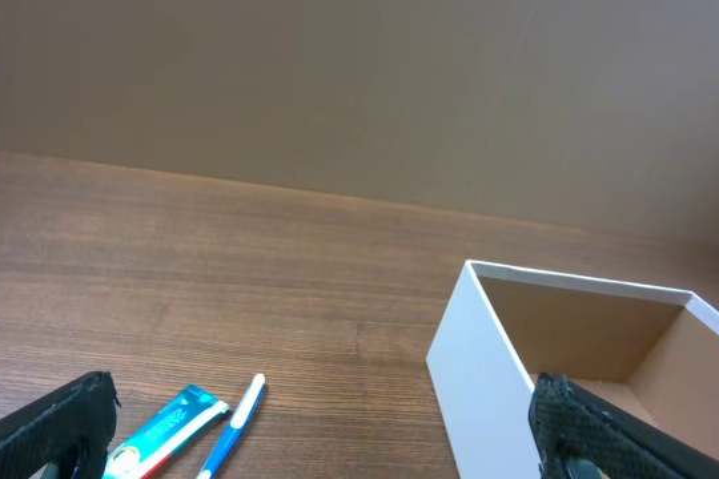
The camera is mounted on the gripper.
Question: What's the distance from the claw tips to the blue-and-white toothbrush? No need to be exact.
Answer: Distance is 201 mm.

